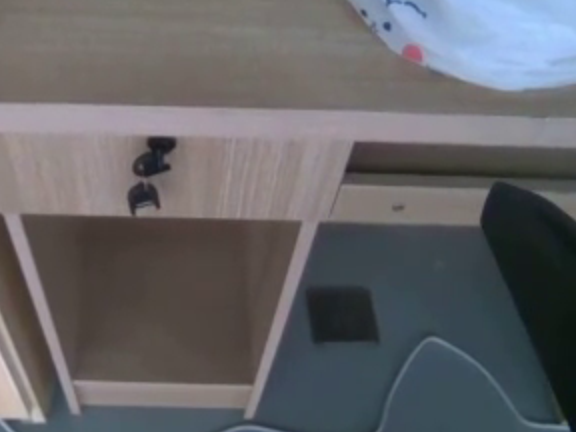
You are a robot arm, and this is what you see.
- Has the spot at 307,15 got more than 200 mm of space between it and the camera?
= Yes.
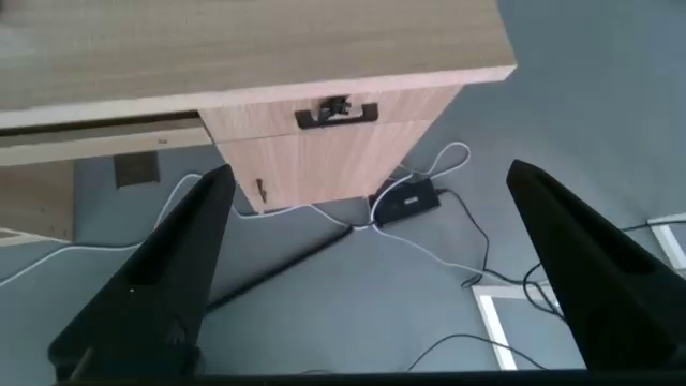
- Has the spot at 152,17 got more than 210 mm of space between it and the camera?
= Yes.
